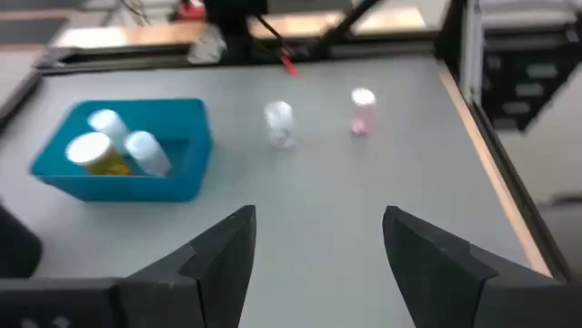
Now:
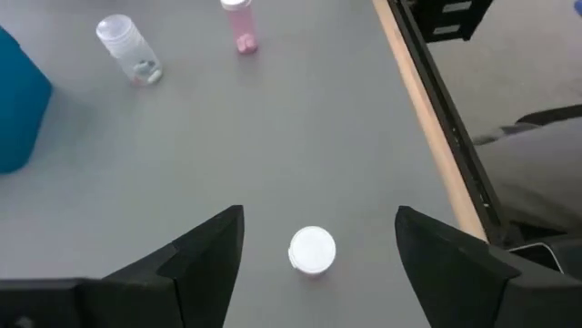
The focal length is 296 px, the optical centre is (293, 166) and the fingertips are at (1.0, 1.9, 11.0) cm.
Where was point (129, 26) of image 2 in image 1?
[287, 110]
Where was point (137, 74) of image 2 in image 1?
[277, 139]
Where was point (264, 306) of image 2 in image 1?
out of view
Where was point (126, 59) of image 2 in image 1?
[277, 130]
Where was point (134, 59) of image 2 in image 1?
[281, 130]
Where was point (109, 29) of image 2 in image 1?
[274, 111]
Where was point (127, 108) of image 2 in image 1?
[268, 164]
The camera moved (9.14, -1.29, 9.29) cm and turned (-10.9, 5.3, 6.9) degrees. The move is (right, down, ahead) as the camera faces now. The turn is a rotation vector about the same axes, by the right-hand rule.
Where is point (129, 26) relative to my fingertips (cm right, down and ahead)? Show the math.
Match in image 1: (287, 110)
Lens distortion: small
Corrected for the turn = (287, 110) rotated by (10.9, -5.3, -6.9) degrees = (248, 51)
Parallax in x = 248 - 129 = 119 px
Pixels from centre = 248 - 293 = -45 px
Depth = (focal length * move right - pixels from centre * move ahead) / parallax = (296 * 9.14 - (-45) * 9.29) / 119 = (2705.44 - (-418.05)) / 119 = 3123.49 / 119 = 26.2 cm
Right of the camera ≈ -14.7 cm
Down from the camera ≈ -12.6 cm
From the fingertips = (right, down, depth) - fingertips = (-14.7, -12.6, 26.2) - (1.0, 1.9, 11.0) = (-15.7, -14.5, 15.2) cm
Would closing now pinch that exact spot? no
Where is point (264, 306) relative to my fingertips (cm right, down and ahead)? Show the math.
Match in image 1: out of view, so can't triangulate
Depth by eye ≈ 21.2 cm
Right of the camera = (x - centre x) * depth / focal length = (264 - 293) * 21.2 / 296 = -2.1 cm
Down from the camera = (y - centre y) * depth / focal length = (306 - 166) * 21.2 / 296 = 10.0 cm
From the fingertips = (right, down, depth) - fingertips = (-2.1, 10.0, 21.2) - (1.0, 1.9, 11.0) = (-3.1, 8.1, 10.2) cm
Would closing now pinch that exact spot? no
